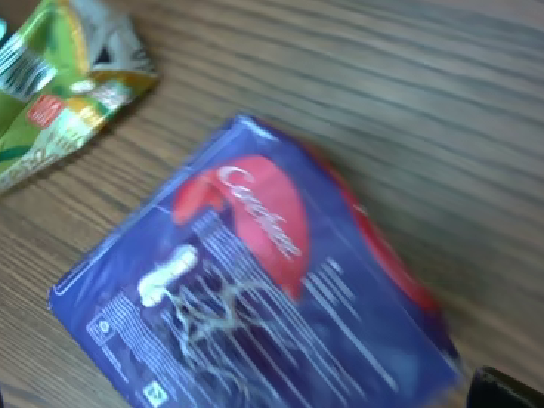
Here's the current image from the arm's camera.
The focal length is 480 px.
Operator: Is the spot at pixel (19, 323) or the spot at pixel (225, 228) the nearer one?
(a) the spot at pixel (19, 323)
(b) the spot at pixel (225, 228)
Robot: b
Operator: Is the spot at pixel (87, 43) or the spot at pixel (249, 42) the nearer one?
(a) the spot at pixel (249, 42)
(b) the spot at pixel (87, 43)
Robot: b
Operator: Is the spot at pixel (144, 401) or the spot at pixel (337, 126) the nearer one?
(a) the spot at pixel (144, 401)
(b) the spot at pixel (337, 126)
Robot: a
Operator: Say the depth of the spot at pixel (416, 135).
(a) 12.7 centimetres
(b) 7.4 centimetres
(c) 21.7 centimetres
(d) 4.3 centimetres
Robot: c
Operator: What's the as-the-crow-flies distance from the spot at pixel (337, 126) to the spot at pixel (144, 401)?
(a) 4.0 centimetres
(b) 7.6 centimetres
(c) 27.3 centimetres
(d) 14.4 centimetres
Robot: d
